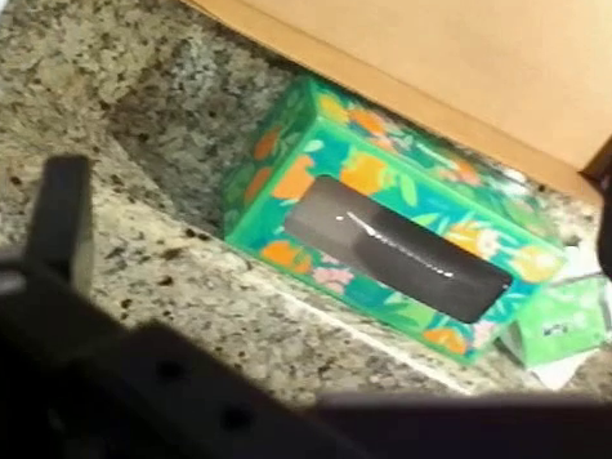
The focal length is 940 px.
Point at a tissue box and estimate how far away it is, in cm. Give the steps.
Pixel: (369, 210)
Opposite edges: (351, 306), (436, 139)
Span in pixels = √((436 − 351)² + (306 − 139)²) = 187 px
Physical span ≈ 13.9 cm
Distance from the camera = focal length × physical span ÷ span in pixels = 940 × 13.9 ÷ 187 = 69.9 cm
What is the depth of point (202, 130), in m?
0.751
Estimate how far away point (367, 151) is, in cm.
65.5
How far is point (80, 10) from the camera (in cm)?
70.8
